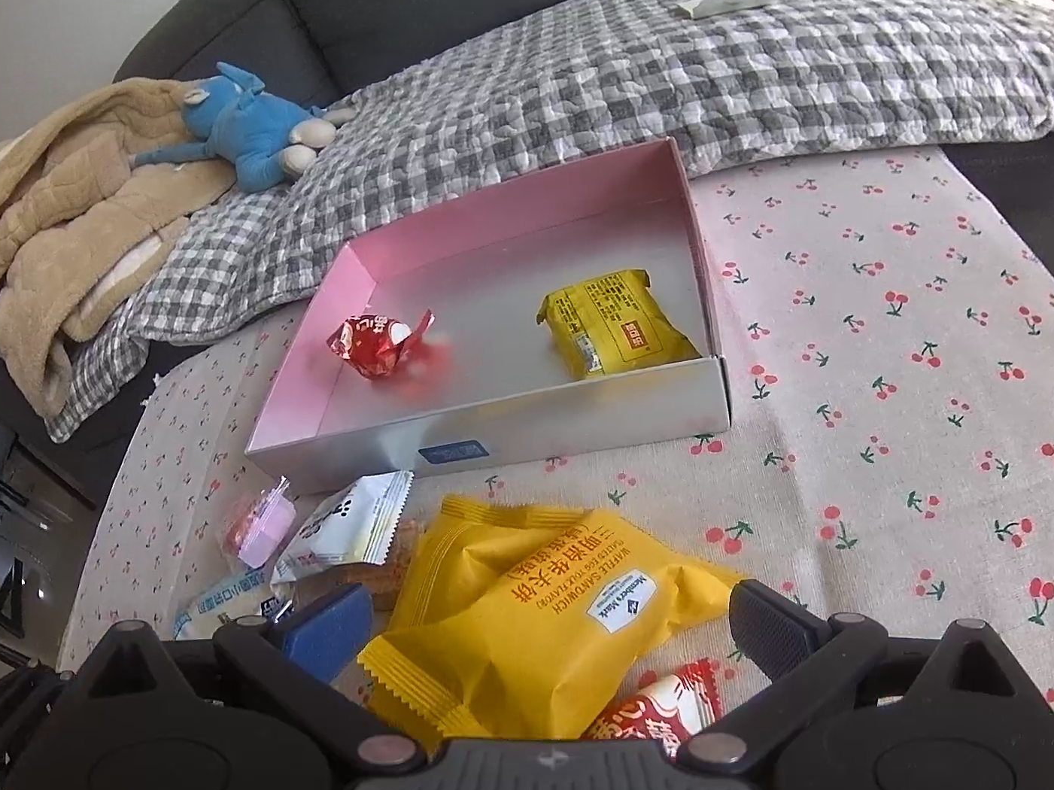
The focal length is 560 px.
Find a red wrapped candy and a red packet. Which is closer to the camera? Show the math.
Red wrapped candy: pixel (375, 340), depth ≈ 32.1 cm
Red packet: pixel (661, 709), depth ≈ 16.2 cm
Compare the depths: 16.2 < 32.1
Answer: red packet
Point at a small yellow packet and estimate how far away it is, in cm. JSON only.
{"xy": [612, 321], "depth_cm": 24.9}
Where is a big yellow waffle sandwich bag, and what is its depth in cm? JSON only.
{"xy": [541, 607], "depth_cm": 15.1}
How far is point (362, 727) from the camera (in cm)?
6.1
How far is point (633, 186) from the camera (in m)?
0.332
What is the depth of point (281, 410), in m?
0.308
